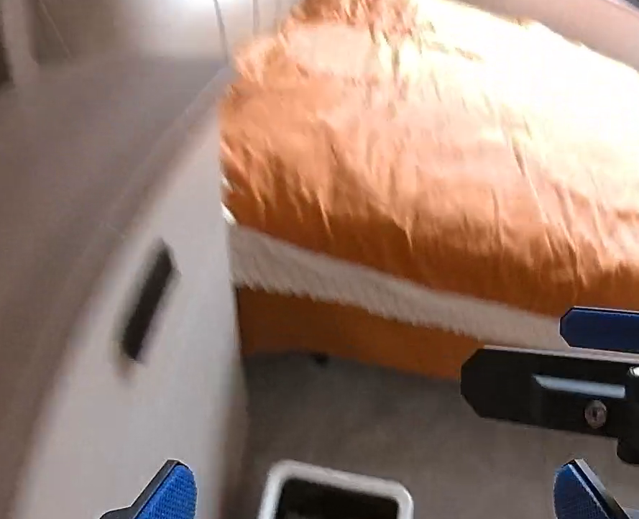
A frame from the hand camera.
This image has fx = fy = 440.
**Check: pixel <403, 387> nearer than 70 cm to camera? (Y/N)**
N

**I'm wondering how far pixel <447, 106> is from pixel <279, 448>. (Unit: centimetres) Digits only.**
82.0

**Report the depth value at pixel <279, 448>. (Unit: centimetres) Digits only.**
88.7

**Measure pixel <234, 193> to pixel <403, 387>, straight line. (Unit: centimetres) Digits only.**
64.5

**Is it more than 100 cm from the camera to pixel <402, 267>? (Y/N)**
N

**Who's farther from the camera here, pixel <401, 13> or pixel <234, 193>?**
pixel <401, 13>

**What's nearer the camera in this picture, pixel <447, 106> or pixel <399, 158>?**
pixel <399, 158>

